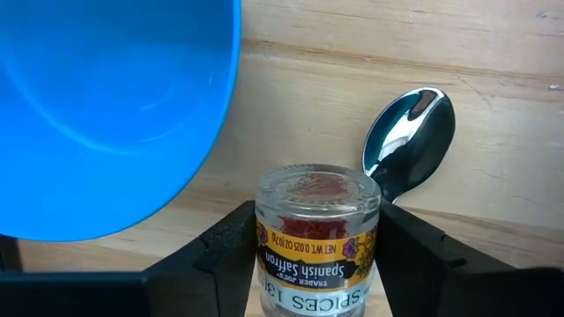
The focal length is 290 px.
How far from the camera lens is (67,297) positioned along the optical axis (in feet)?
0.119

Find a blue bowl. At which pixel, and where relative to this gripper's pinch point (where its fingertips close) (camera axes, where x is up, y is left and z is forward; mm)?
(107, 106), offset (41, 82, 4)

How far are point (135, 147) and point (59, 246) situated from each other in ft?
0.265

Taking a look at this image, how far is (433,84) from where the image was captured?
0.328 ft

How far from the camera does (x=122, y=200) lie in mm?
89

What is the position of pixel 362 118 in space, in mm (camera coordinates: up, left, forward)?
(16, -29, 106)

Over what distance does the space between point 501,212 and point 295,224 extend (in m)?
0.090

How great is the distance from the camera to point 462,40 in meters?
0.095

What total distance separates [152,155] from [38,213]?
0.125ft

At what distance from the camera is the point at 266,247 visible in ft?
0.273

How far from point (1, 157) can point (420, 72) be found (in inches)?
5.97

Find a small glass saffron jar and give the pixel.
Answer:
[317,231]

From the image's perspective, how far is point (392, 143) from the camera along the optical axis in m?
0.102

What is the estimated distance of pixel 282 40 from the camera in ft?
0.334

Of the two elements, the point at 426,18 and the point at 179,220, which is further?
the point at 179,220

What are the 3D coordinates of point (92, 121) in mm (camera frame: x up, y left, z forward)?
(16, 79, 116)

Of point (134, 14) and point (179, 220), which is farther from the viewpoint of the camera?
point (179, 220)

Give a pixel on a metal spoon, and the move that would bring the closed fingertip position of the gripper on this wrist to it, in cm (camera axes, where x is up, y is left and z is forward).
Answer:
(410, 145), offset (2.5, -3.5, -0.8)

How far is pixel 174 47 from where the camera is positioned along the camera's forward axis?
0.104m

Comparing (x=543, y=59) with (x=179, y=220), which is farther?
(x=179, y=220)
